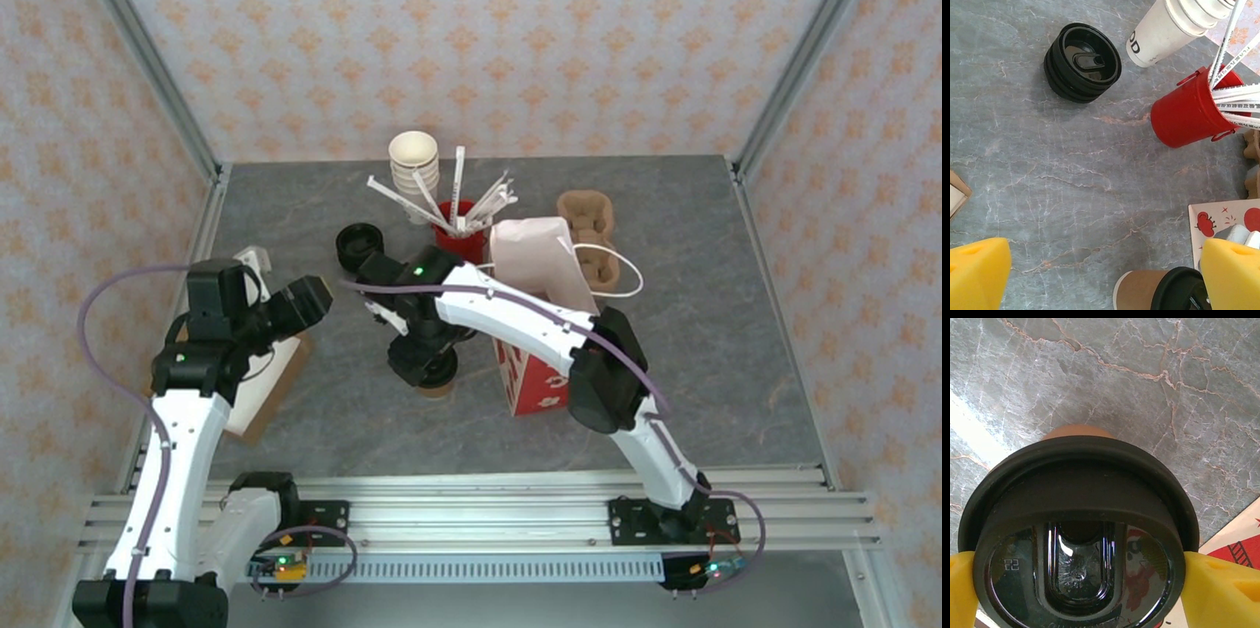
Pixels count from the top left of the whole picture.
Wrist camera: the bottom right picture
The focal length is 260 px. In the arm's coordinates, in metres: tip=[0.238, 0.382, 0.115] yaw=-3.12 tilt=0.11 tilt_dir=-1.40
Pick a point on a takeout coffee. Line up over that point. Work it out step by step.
Takeout coffee: at (1078, 529)
Spot straight below the gripper: (1080, 564)
Offset right in the picture ≈ -0.001 m
Offset up in the picture ≈ 0.018 m
Picture right, in the arm's axes = (cos(yaw), sin(yaw)) = (cos(-3.12), sin(-3.12)) = (-1.000, -0.022)
Picture up, in the arm's axes = (-sin(yaw), cos(yaw)) = (0.022, -1.000)
Move = offset right × picture right + offset up × picture up = -0.001 × (-1.000, -0.022) + 0.018 × (0.022, -1.000) = (0.001, -0.018) m
Goal = tip + move = (0.238, 0.382) + (0.001, -0.018) = (0.239, 0.364) m
Length of the move = √(0.001² + (-0.018)²) = 0.018 m
Lined up before moving (within 0.02 m)? 0.018 < 0.02, so yes
